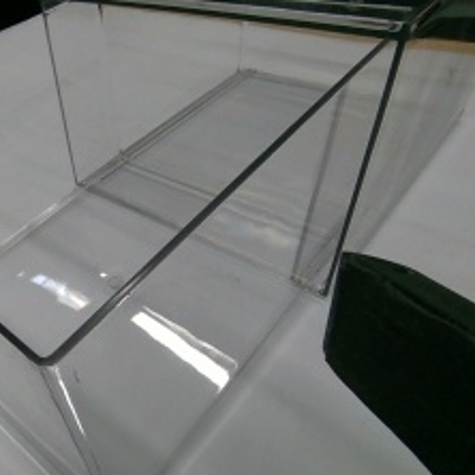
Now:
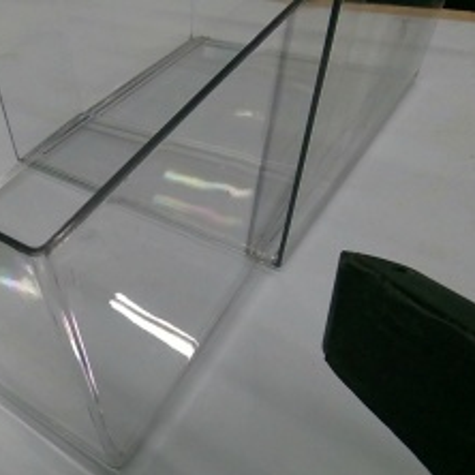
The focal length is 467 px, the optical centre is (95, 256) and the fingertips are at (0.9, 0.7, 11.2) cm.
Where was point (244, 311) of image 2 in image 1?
[289, 333]
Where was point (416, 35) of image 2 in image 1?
[465, 72]
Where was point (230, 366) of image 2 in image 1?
[272, 382]
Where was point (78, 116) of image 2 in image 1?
[133, 145]
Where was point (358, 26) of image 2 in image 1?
[411, 64]
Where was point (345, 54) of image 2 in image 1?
[398, 92]
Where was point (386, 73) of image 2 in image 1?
[434, 110]
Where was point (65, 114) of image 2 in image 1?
[121, 142]
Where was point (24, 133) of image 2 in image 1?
[84, 158]
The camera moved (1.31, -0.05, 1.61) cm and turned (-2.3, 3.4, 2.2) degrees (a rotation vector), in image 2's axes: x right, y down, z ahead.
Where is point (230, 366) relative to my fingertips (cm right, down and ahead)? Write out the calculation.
Match in image 1: (272, 382)
Lens distortion: small, but the point shifts too little to triangulate reliably
Estimated depth ≈ 16.2 cm
Right of the camera = (x - centre x) × depth / focal length = (230 - 95) × 16.2 / 467 = 4.7 cm
Down from the camera = (y - centre y) × depth / focal length = (366 - 256) × 16.2 / 467 = 3.8 cm
Offset = (right, down, depth) - fingertips = (4.7, 3.8, 16.2) - (0.9, 0.7, 11.2) = (3.8, 3.1, 5.0) cm
Between the fingers? no
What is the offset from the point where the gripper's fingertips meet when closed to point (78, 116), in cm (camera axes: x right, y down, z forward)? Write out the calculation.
Match in image 1: (133, 145)
Lens distortion: small
With the camera's turn undone = (133, 145) rotated by (2.3, -3.4, -2.2) degrees = (101, 124)
Disparity in x = 101 - 78 = 23 px
Pixels from centre = 101 - 95 = 6 px
Depth = (focal length × move right - pixels from centre × move ahead) / disparity = (467 × 1.31 - 6 × 1.61) / 23 = (611.77 - 9.66) / 23 = 602.11 / 23 = 26.2 cm
Right of the camera = (x - centre x) × depth / focal length = (78 - 95) × 26.2 / 467 = -1.0 cm
Down from the camera = (y - centre y) × depth / focal length = (116 - 256) × 26.2 / 467 = -7.9 cm
Offset = (right, down, depth) - fingertips = (-1.0, -7.9, 26.2) - (0.9, 0.7, 11.2) = (-1.9, -8.6, 15.0) cm
Between the fingers? no
